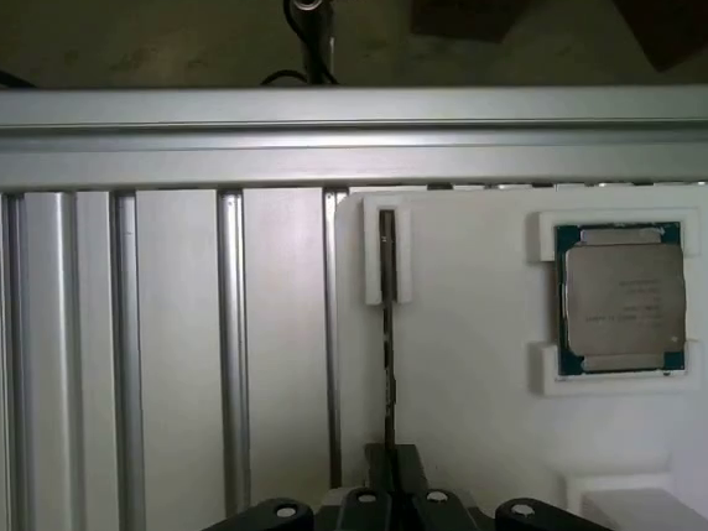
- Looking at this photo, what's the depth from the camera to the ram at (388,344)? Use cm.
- Roughly 17.4 cm from the viewpoint.
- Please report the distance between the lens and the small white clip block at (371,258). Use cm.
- Estimated at 17.0 cm.
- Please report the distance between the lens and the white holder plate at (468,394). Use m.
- About 0.176 m from the camera.
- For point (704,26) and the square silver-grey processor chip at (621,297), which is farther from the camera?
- Point (704,26) is farther.
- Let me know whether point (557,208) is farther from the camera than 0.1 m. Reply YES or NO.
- YES
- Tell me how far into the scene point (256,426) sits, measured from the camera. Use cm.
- Around 18.0 cm.
